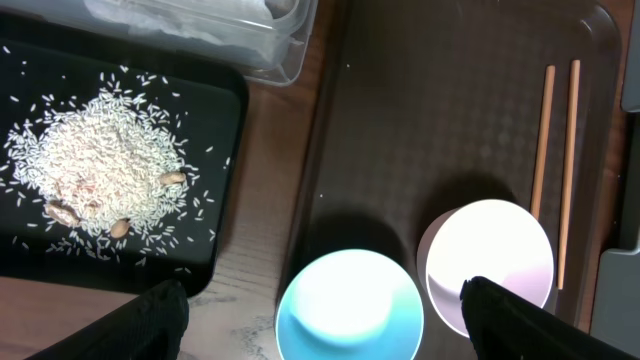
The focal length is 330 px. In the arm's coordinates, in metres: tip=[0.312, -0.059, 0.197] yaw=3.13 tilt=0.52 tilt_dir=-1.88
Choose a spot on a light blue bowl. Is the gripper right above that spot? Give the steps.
Light blue bowl: pixel (392, 341)
Where the gripper would land: (283, 226)
Offset right in the picture ≈ 0.094 m
Offset up in the picture ≈ -0.096 m
Picture right, in the arm's axes = (cos(yaw), sin(yaw)) = (cos(3.13), sin(3.13)) = (-1.000, 0.012)
Picture up, in the arm's axes = (-sin(yaw), cos(yaw)) = (-0.012, -1.000)
Move = offset right × picture right + offset up × picture up = 0.094 × (-1.000, 0.012) + (-0.096) × (-0.012, -1.000) = (-0.093, 0.097) m
New position = tip + move = (0.312, -0.059) + (-0.093, 0.097) = (0.219, 0.038) m
Length of the move = √((-0.093)² + 0.097²) = 0.134 m
Lined up (within 0.02 m)? 0.134 ≥ 0.02, so no
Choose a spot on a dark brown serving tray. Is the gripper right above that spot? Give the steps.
Dark brown serving tray: pixel (423, 145)
Where the gripper would land: (283, 226)
Offset right in the picture ≈ 0.134 m
Offset up in the picture ≈ 0.080 m
Picture right, in the arm's axes = (cos(yaw), sin(yaw)) = (cos(3.13), sin(3.13)) = (-1.000, 0.012)
Picture up, in the arm's axes = (-sin(yaw), cos(yaw)) = (-0.012, -1.000)
Move = offset right × picture right + offset up × picture up = 0.134 × (-1.000, 0.012) + 0.080 × (-0.012, -1.000) = (-0.135, -0.078) m
New position = tip + move = (0.312, -0.059) + (-0.135, -0.078) = (0.177, -0.137) m
Length of the move = √((-0.135)² + (-0.078)²) = 0.156 m
Lined up (within 0.02 m)? 0.156 ≥ 0.02, so no
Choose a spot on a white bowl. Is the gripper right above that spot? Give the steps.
White bowl: pixel (485, 240)
Where the gripper would land: (283, 226)
Offset right in the picture ≈ 0.194 m
Offset up in the picture ≈ -0.013 m
Picture right, in the arm's axes = (cos(yaw), sin(yaw)) = (cos(3.13), sin(3.13)) = (-1.000, 0.012)
Picture up, in the arm's axes = (-sin(yaw), cos(yaw)) = (-0.012, -1.000)
Move = offset right × picture right + offset up × picture up = 0.194 × (-1.000, 0.012) + (-0.013) × (-0.012, -1.000) = (-0.194, 0.015) m
New position = tip + move = (0.312, -0.059) + (-0.194, 0.015) = (0.118, -0.044) m
Length of the move = √((-0.194)² + 0.015²) = 0.195 m
Lined up (within 0.02 m)? 0.195 ≥ 0.02, so no
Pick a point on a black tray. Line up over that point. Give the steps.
Black tray: pixel (61, 51)
Where the gripper would land: (283, 226)
Offset right in the picture ≈ -0.189 m
Offset up in the picture ≈ 0.147 m
Picture right, in the arm's axes = (cos(yaw), sin(yaw)) = (cos(3.13), sin(3.13)) = (-1.000, 0.012)
Picture up, in the arm's axes = (-sin(yaw), cos(yaw)) = (-0.012, -1.000)
Move = offset right × picture right + offset up × picture up = -0.189 × (-1.000, 0.012) + 0.147 × (-0.012, -1.000) = (0.187, -0.149) m
New position = tip + move = (0.312, -0.059) + (0.187, -0.149) = (0.499, -0.208) m
Length of the move = √(0.187² + (-0.149)²) = 0.239 m
Lined up to begin with (within 0.02 m)? 0.239 ≥ 0.02, so no
